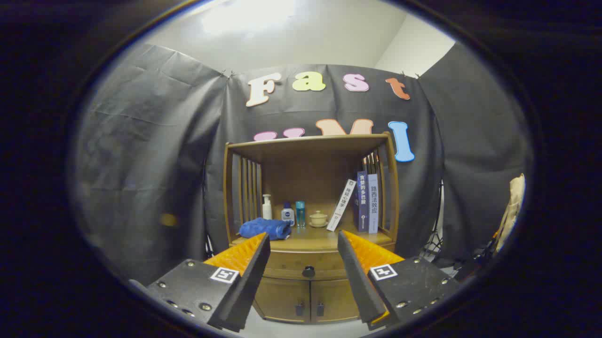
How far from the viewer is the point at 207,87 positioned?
78.0 centimetres

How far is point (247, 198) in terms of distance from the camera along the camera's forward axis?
605 millimetres

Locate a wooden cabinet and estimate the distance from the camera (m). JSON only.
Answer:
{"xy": [310, 197], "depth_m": 0.768}

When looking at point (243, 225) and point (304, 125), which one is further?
point (304, 125)

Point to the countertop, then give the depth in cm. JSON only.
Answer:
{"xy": [320, 237], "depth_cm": 51.5}

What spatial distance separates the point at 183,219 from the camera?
609 mm

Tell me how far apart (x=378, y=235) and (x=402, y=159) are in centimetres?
62.5

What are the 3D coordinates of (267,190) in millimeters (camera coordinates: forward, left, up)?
(790, 191, -93)

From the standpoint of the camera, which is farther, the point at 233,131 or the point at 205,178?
the point at 233,131

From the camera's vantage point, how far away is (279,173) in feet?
2.612

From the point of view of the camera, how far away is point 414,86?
3.002 feet

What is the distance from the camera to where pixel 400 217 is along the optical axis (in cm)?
77.2

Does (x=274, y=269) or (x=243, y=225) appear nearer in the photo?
(x=274, y=269)

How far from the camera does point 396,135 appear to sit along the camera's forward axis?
849 millimetres

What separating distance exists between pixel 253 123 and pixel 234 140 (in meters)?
0.175

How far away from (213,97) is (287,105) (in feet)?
1.893

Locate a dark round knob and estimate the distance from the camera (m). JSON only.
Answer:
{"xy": [309, 271], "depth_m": 0.350}

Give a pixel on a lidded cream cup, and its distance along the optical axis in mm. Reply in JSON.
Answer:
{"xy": [319, 218], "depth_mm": 641}

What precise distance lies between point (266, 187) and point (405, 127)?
1.002 metres

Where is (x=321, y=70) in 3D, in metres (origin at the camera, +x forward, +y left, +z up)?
(0.977, -0.141, 0.987)

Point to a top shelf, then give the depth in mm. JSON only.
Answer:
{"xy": [307, 141], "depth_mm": 478}

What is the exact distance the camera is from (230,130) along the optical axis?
0.870m

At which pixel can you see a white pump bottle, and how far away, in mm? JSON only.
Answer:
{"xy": [267, 207], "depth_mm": 689}
